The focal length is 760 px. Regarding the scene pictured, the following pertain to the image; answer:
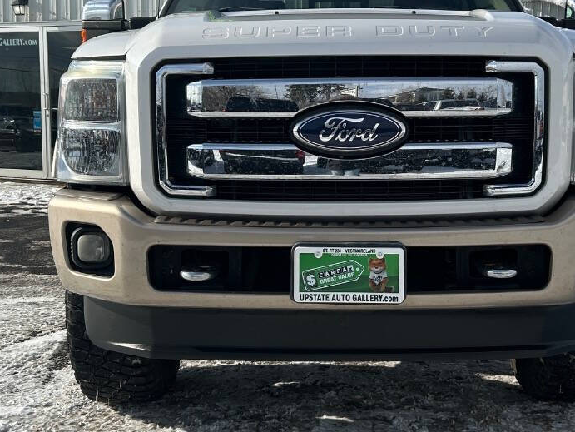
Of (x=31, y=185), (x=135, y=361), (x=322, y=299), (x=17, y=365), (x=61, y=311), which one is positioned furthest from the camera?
(x=31, y=185)

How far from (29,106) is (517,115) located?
9668mm

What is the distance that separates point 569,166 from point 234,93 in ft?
3.65

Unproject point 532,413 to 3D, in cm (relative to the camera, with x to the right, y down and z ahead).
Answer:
(94, 76, 290)

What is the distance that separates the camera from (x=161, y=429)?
9.19ft

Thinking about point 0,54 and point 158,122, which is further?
point 0,54

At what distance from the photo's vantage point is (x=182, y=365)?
3.50 meters

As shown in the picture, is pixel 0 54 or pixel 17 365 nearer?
pixel 17 365

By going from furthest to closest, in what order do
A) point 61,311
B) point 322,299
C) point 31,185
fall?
point 31,185 → point 61,311 → point 322,299

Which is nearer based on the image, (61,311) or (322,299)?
(322,299)

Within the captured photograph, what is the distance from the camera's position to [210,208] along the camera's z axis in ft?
8.14

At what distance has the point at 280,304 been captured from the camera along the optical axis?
2.38 metres

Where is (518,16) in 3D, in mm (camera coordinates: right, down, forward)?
(849, -732, 2753)

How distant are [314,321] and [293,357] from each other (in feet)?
0.50

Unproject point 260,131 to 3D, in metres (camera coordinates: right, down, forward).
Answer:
(-0.09, -0.27, 2.47)

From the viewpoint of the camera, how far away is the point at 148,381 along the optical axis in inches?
113

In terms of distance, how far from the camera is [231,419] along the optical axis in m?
2.87

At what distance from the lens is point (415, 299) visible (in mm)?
2355

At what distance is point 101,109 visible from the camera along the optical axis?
258 centimetres

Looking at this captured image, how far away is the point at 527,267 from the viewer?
240cm

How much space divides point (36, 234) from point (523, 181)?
5.41m

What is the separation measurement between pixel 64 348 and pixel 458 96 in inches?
91.1

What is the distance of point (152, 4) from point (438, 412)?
8.35 metres
